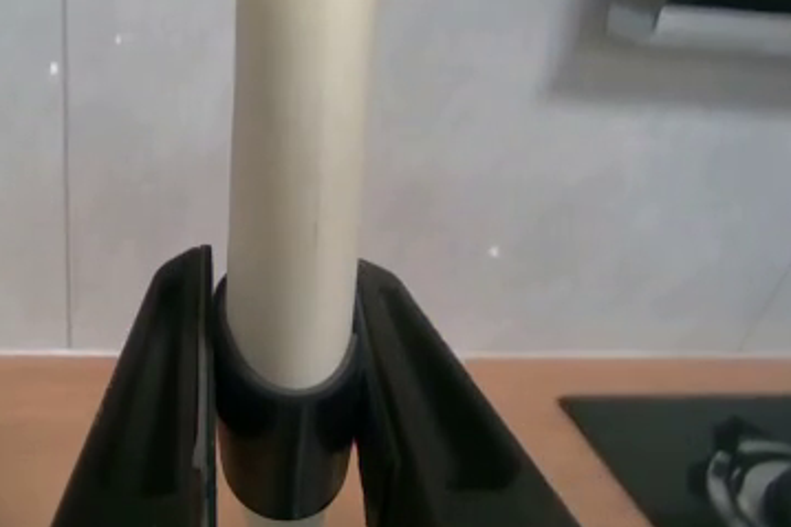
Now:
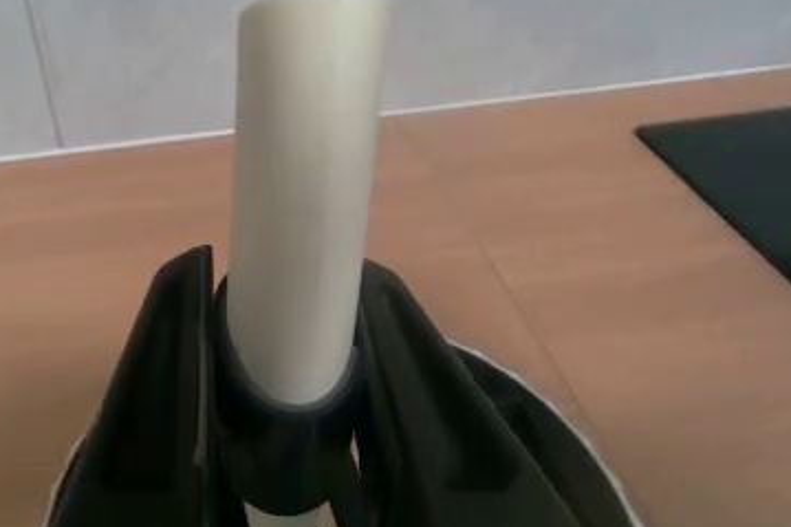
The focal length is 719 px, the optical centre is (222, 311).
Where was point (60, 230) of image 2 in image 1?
[62, 430]
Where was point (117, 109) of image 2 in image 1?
[124, 322]
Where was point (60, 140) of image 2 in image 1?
[70, 341]
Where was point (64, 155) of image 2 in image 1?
[71, 356]
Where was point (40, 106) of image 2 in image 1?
[58, 312]
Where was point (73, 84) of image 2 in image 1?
[91, 298]
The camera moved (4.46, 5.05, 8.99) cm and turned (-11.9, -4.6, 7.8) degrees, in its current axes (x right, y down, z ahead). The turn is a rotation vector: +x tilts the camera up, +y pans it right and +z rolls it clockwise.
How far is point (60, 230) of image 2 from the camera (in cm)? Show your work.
Same point in image 1: (62, 430)
Lens distortion: small
Corrected for the turn = (62, 430) rotated by (11.9, 4.6, -7.8) degrees = (131, 295)
Shift in x = 131 - 60 = 71 px
Pixels from centre = 131 - 222 = -91 px
Depth = (focal length · move right - pixels from centre · move ahead) / shift = (719 · 4.46 - (-91) · 8.99) / 71 = (3206.74 - (-818.09)) / 71 = 4024.83 / 71 = 56.7 cm
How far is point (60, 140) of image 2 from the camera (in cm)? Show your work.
Same point in image 1: (70, 341)
Lens distortion: small
Corrected for the turn = (70, 341) rotated by (11.9, 4.6, -7.8) degrees = (123, 208)
Shift in y = 208 - 140 = 68 px
Pixels from centre = 208 - 311 = -103 px
Depth = (focal length · move down - pixels from centre · move ahead) / shift = (719 · 5.05 - (-103) · 8.99) / 68 = (3630.95 - (-925.97)) / 68 = 4556.92 / 68 = 67.0 cm
